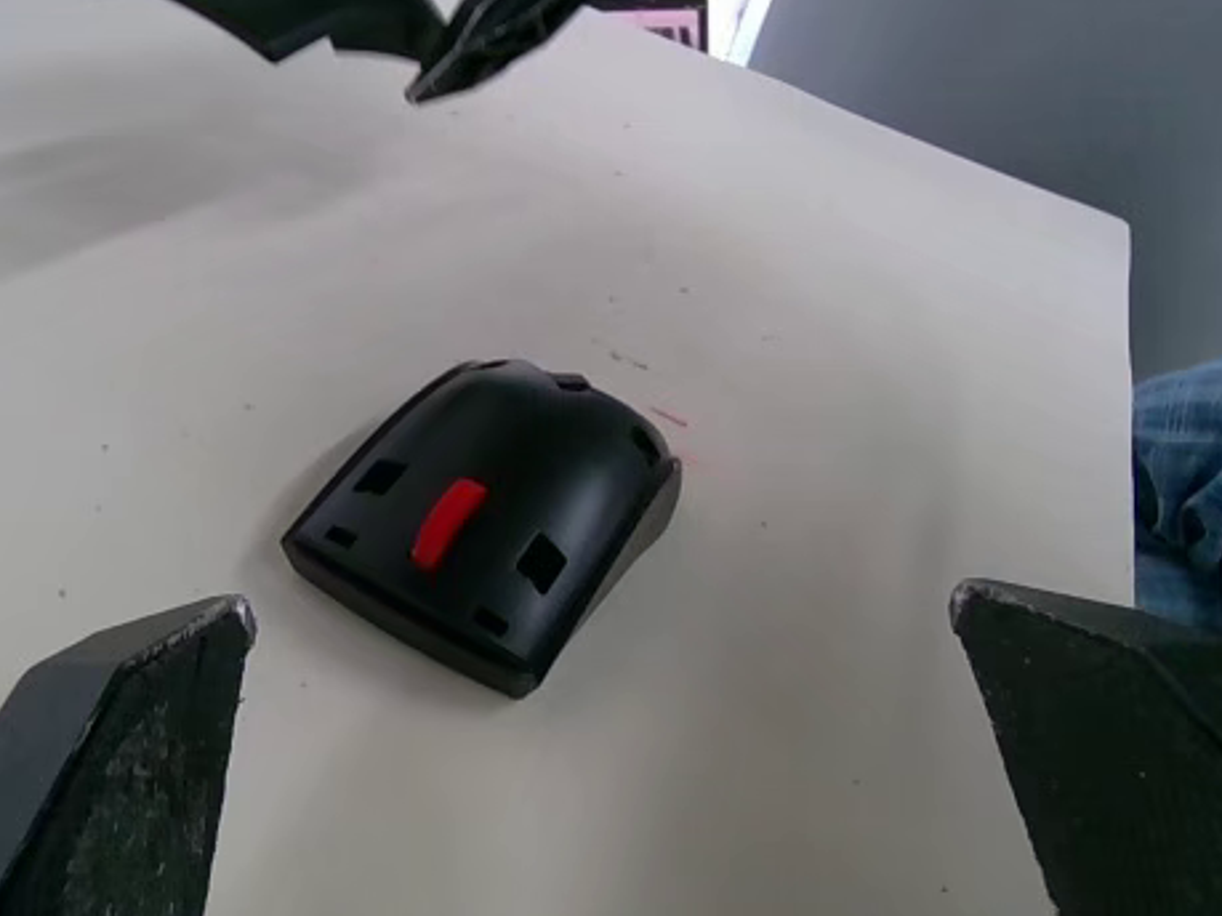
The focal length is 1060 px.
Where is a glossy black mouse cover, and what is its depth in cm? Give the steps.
Position in the image: (509, 493)
Endpoints: (384, 424), (599, 598)
Size in pixels = √((599 - 384)² + (598 - 424)²) = 277 px
True size ≈ 5.7 cm
Distance = focal length × true size / size in pixels = 1060 × 5.7 / 277 = 21.8 cm
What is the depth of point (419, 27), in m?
0.292
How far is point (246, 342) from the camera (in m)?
0.262
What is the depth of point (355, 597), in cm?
19.6
